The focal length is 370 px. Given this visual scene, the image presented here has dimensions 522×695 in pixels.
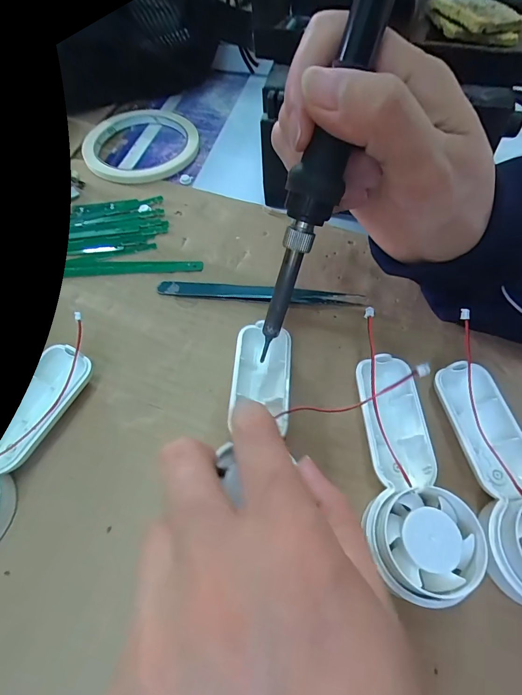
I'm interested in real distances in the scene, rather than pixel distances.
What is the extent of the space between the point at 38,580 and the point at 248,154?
321 mm

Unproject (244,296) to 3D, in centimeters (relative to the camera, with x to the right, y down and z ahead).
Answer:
(-1.1, -3.2, 23.6)

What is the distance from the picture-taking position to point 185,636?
0.307ft

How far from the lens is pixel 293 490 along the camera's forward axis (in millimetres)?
116

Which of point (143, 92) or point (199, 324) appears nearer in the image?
point (199, 324)

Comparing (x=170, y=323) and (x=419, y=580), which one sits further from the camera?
(x=170, y=323)

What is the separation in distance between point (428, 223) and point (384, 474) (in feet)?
0.37

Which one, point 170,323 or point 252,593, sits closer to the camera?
point 252,593

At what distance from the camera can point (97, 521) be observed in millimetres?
178

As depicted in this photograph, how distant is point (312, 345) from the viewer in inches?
8.90

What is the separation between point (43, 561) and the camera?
17.0cm

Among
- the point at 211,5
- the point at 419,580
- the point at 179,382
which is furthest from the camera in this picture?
the point at 211,5

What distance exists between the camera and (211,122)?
1.125 ft

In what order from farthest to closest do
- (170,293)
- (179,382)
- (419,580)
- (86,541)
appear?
(170,293), (179,382), (86,541), (419,580)

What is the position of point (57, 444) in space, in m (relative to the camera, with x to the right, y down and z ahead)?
(-0.106, 0.051, 0.194)

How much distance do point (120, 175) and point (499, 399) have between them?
0.986 ft

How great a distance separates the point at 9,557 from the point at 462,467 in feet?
0.73

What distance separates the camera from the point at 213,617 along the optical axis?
9.3 centimetres

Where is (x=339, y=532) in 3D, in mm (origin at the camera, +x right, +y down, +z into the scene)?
(29, 69, 138)

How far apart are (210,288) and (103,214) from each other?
10.7cm

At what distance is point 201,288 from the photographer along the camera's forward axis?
0.24 m

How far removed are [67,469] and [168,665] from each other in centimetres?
12.4

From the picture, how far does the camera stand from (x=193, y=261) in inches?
9.94
